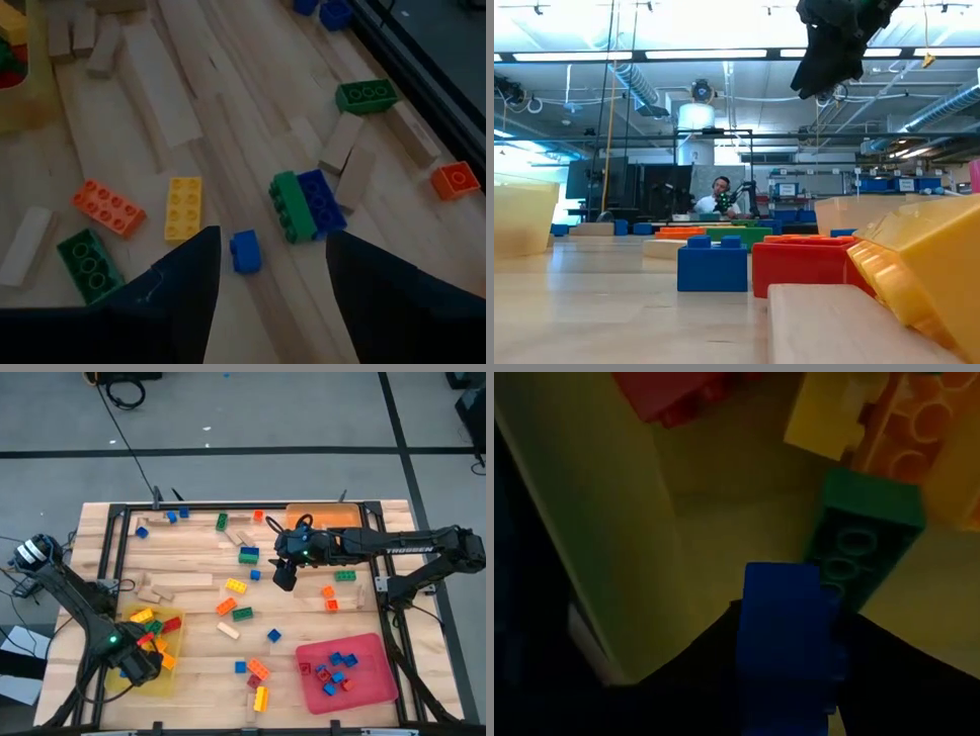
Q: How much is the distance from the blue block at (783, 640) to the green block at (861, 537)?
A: It comes to 48 mm.
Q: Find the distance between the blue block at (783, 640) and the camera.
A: It's about 77 mm away.
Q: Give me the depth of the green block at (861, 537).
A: I'd estimate 104 mm.
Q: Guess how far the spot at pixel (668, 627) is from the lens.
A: That's 166 mm.
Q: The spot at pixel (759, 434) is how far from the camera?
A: I'd say 126 mm.
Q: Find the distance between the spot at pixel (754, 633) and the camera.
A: The depth is 78 mm.
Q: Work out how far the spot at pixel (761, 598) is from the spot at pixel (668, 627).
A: It's about 93 mm.
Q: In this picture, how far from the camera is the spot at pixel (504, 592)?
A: About 121 mm.
